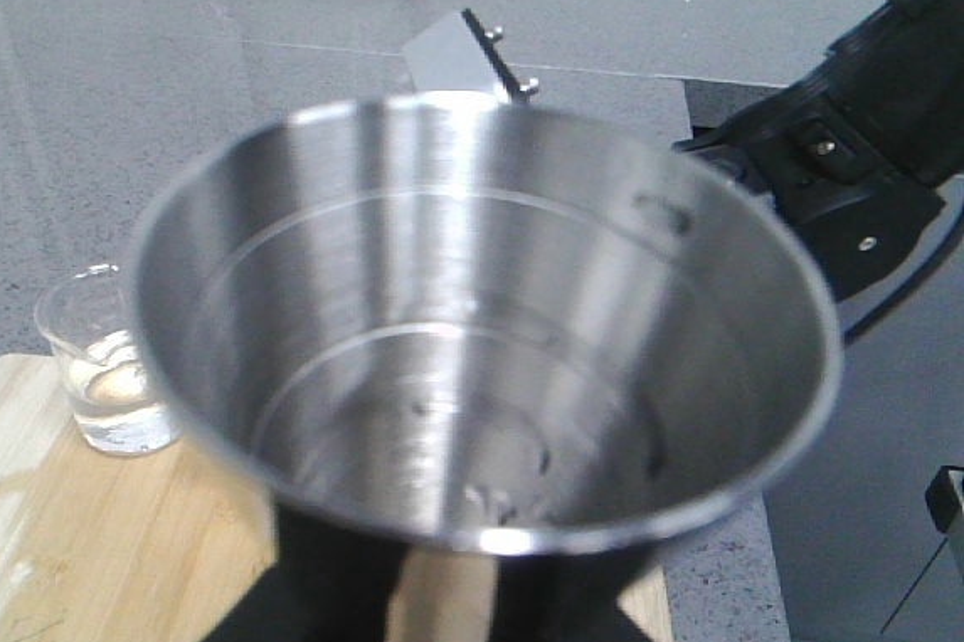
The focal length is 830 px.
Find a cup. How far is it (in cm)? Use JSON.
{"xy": [79, 315], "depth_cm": 30.1}
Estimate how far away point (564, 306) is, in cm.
10.7
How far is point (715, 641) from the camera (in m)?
0.290
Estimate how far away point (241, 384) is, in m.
0.096
